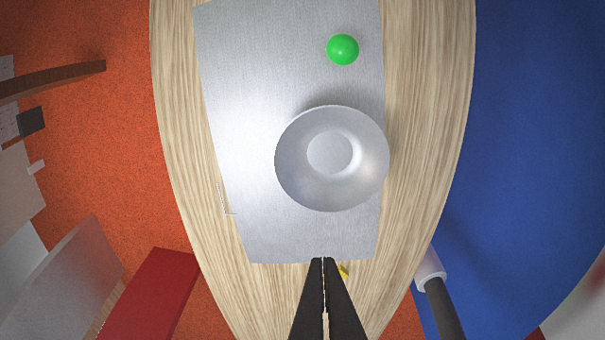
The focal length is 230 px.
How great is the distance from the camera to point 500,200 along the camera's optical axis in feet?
1.560

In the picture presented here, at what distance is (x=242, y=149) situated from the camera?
38.0cm

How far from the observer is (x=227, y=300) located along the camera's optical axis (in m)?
0.594

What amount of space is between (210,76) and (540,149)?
708mm

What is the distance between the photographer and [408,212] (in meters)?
0.422

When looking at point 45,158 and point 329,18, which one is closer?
point 329,18

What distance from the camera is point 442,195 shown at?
1.318 ft

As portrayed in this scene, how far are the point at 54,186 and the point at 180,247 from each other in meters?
1.633

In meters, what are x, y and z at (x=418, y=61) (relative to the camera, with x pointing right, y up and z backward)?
(0.181, 0.169, -0.302)

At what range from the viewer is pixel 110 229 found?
4.721ft

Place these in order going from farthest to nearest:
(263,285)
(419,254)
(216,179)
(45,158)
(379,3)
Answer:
(45,158), (263,285), (419,254), (216,179), (379,3)

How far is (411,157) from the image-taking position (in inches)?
14.64

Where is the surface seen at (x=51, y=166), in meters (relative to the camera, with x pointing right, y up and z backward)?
(-2.332, 0.031, -1.218)

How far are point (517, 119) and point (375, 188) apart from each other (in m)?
0.475

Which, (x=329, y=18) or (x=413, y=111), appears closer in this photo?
(x=329, y=18)

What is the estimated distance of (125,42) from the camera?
0.833 m

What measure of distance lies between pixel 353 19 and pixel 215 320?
2597 mm

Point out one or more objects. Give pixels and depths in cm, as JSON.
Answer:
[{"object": "hex key", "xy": [222, 202], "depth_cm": 42.7}, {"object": "bowl", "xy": [331, 159], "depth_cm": 37.5}, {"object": "ball", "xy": [342, 49], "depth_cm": 26.3}]
